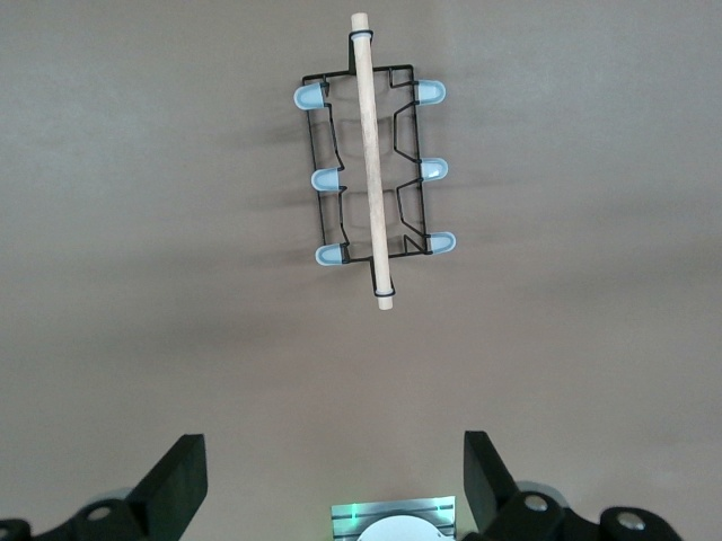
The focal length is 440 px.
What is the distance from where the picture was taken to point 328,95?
52.0cm

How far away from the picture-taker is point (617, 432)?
25.67 inches

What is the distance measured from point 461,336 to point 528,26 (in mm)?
393

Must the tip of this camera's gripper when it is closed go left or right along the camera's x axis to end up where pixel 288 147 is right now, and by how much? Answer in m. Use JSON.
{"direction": "left", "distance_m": 0.083}

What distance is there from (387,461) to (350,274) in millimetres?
295

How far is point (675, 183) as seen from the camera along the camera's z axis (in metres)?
0.559

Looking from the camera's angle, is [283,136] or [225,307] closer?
[283,136]

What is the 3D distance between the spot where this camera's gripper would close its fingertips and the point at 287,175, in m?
0.431

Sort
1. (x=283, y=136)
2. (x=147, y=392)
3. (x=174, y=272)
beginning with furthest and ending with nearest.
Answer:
(x=147, y=392) > (x=174, y=272) > (x=283, y=136)

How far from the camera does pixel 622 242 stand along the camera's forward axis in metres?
0.577

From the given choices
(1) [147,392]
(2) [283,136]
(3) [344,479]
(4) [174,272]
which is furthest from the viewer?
(3) [344,479]

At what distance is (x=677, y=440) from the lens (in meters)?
0.659

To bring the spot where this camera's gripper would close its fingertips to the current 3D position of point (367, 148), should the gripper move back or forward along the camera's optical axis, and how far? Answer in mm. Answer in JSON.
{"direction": "forward", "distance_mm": 220}

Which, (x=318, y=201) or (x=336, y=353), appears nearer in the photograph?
(x=318, y=201)

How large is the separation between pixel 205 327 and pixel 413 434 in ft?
1.096

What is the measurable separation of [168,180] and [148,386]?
28.8 centimetres

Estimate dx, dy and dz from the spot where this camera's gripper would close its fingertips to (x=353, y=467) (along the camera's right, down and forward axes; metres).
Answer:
(-0.006, 0.225, 0.488)

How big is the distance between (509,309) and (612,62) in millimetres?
327

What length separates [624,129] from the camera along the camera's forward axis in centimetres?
54.0

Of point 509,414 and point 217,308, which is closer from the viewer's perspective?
point 217,308

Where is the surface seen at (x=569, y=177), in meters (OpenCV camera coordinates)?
(0.260, -0.125, 0.553)

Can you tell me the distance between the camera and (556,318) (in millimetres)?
602

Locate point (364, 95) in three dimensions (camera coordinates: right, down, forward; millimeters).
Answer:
(0, -149, 361)

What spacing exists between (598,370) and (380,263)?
1.352 feet

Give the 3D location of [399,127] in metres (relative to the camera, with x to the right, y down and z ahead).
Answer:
(0.043, -0.180, 0.533)

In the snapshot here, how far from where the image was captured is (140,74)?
50.8 centimetres

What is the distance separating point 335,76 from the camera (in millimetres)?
515
